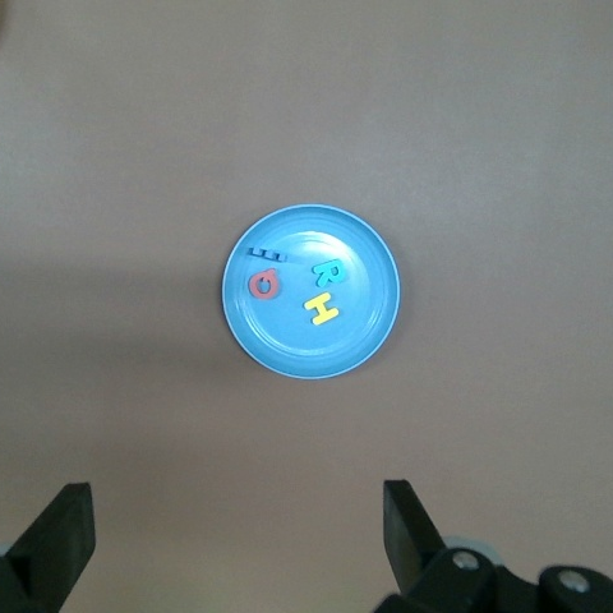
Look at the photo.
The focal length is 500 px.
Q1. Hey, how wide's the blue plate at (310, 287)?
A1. Something like 19.7 centimetres.

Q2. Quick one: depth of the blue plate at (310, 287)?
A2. Its depth is about 56.8 centimetres.

